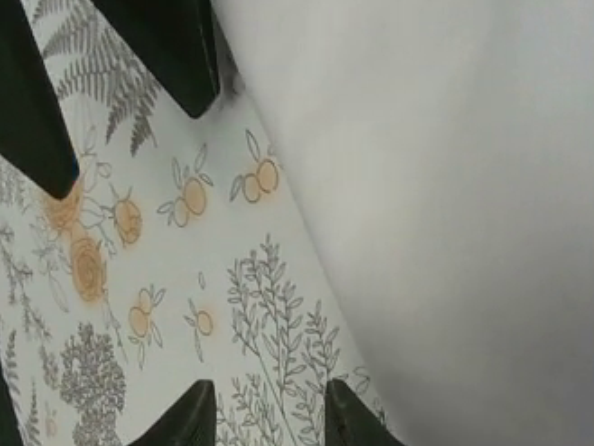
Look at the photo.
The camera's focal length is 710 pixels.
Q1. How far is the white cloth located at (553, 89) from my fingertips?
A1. 82mm from the fingertips.

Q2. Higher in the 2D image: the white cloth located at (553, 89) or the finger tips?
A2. In the 2D image, the white cloth located at (553, 89) appears higher than the finger tips.

